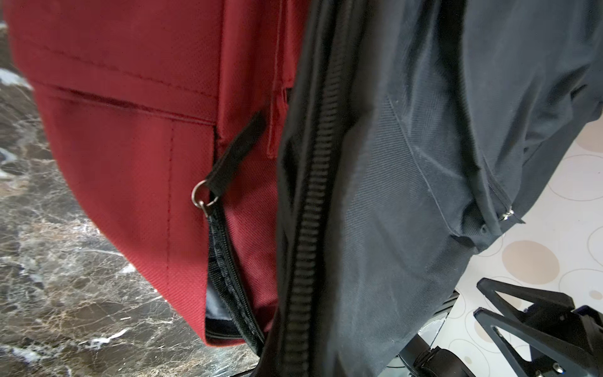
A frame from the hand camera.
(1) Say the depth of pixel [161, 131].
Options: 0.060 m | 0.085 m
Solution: 0.085 m
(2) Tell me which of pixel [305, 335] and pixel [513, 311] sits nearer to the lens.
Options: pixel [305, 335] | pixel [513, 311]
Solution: pixel [305, 335]
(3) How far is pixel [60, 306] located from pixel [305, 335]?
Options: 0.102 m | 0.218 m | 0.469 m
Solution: 0.218 m
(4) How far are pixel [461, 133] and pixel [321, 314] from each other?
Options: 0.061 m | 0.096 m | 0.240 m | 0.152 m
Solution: 0.152 m
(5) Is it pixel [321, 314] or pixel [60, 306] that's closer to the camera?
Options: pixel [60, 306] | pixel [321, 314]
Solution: pixel [321, 314]
